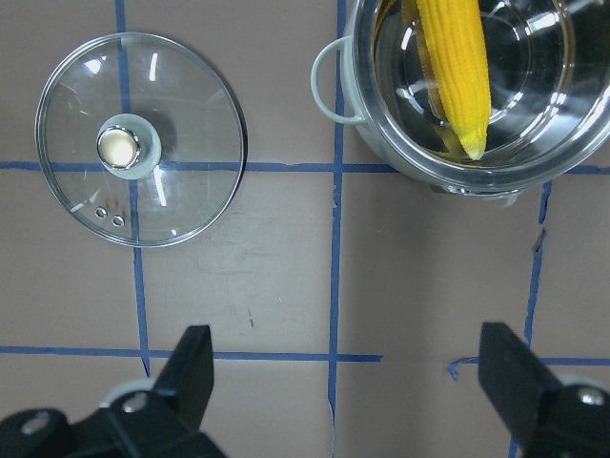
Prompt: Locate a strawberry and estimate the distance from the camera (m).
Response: Not in the image.

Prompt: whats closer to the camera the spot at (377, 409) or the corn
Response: corn

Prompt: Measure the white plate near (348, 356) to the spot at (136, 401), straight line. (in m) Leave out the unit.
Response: No white plate in view.

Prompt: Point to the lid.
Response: (139, 139)

